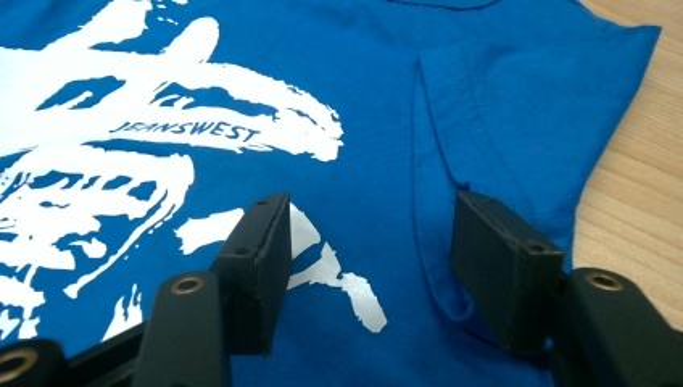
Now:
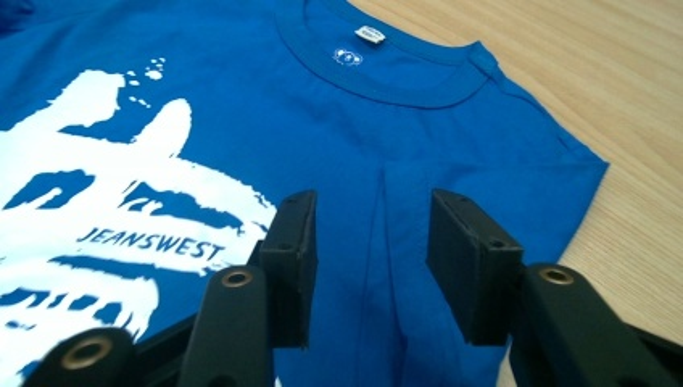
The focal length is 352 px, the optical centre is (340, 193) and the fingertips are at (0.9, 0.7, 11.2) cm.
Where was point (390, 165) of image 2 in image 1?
[424, 53]
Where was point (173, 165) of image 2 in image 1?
[203, 68]
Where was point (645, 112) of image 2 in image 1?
out of view
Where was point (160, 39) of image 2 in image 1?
out of view
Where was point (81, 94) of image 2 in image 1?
[110, 18]
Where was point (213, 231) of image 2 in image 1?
[247, 118]
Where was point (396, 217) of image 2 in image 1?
[438, 94]
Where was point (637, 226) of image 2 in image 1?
out of view
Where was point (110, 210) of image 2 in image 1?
[141, 106]
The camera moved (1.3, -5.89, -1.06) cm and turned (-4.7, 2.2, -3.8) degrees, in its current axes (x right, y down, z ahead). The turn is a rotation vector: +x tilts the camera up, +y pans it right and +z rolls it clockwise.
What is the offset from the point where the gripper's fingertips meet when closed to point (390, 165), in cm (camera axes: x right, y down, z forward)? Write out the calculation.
Same point in image 1: (424, 53)
Lens distortion: small
Without the rotation = (424, 53) rotated by (4.7, -2.2, 3.8) degrees = (423, 26)
Shift in y = 26 - 165 = -139 px
Pixels from centre = 26 - 193 = -167 px
Depth = (focal length * move down - pixels from centre * move ahead) / shift = (352 * (-5.89) - (-167) * (-1.06)) / (-139) = (-2073.28 - 177.02) / (-139) = -2250.3 / (-139) = 16.2 cm
Right of the camera = (x - centre x) * depth / focal length = (390 - 340) * 16.2 / 352 = 2.3 cm
Down from the camera = (y - centre y) * depth / focal length = (165 - 193) * 16.2 / 352 = -1.3 cm
Offset = (right, down, depth) - fingertips = (2.3, -1.3, 16.2) - (0.9, 0.7, 11.2) = (1.4, -2.0, 5.0) cm
Would the fingertips close on that exact spot? no
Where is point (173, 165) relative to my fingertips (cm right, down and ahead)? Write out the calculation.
Same point in image 1: (203, 68)
Lens distortion: small
Without the rotation = (203, 68) rotated by (4.7, -2.2, 3.8) degrees = (192, 22)
Shift in y = 22 - 165 = -143 px
Pixels from centre = 22 - 193 = -171 px
Depth = (focal length * move down - pixels from centre * move ahead) / shift = (352 * (-5.89) - (-171) * (-1.06)) / (-143) = (-2073.28 - 181.26) / (-143) = -2254.54 / (-143) = 15.8 cm
Right of the camera = (x - centre x) * depth / focal length = (173 - 340) * 15.8 / 352 = -7.5 cm
Down from the camera = (y - centre y) * depth / focal length = (165 - 193) * 15.8 / 352 = -1.3 cm
Offset = (right, down, depth) - fingertips = (-7.5, -1.3, 15.8) - (0.9, 0.7, 11.2) = (-8.4, -2.0, 4.6) cm
Would the fingertips close on that exact spot? no
